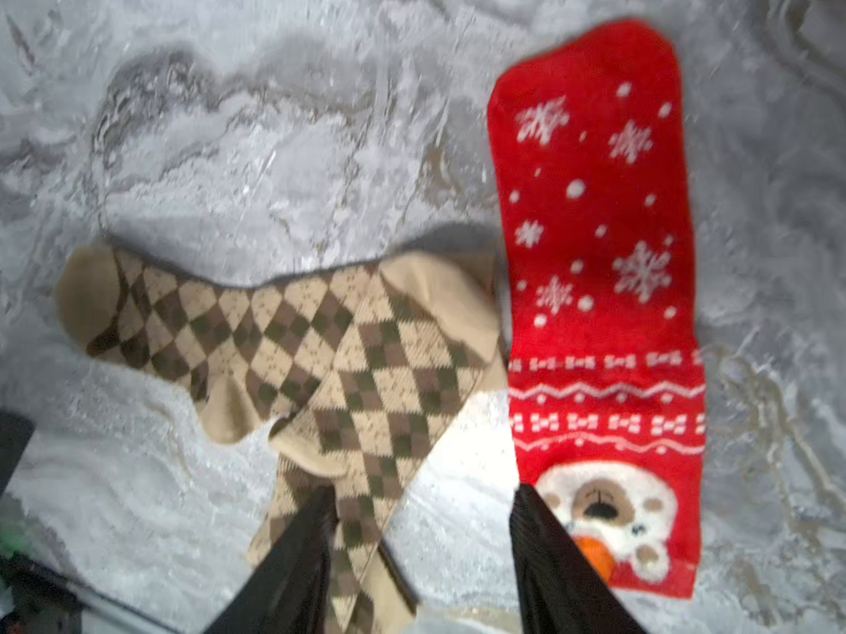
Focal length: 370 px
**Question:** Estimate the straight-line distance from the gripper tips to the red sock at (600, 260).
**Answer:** It measures 5.1 inches.

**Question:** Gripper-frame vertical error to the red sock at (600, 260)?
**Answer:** Move the gripper 1.0 inches up.

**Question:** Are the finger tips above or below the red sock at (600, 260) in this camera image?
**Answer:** The finger tips appear below the red sock at (600, 260) in the camera image.

